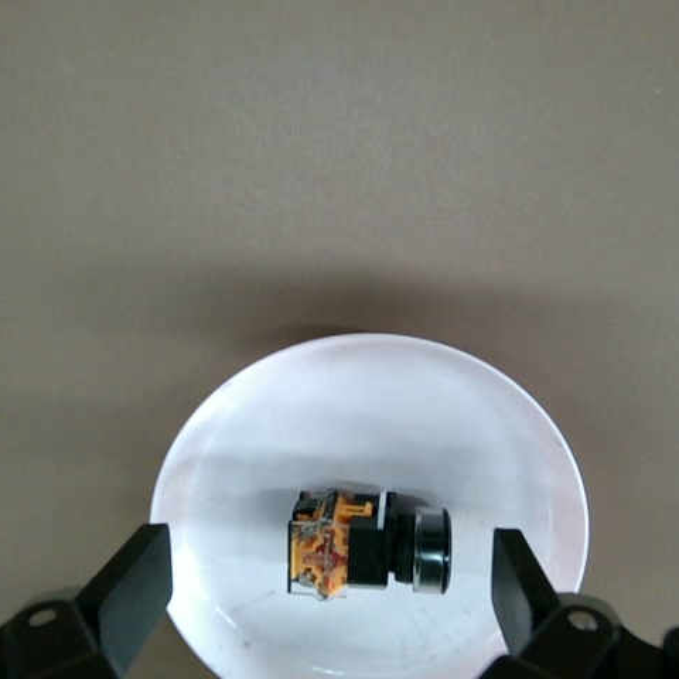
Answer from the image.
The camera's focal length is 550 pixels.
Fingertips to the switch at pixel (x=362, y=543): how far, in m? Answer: 0.058m
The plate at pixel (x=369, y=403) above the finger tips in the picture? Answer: yes
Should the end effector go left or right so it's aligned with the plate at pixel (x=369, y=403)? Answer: right
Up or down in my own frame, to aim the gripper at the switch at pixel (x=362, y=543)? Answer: down
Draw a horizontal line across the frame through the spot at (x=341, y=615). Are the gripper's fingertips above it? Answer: yes
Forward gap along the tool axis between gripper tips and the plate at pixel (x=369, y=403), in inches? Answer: 2.9in
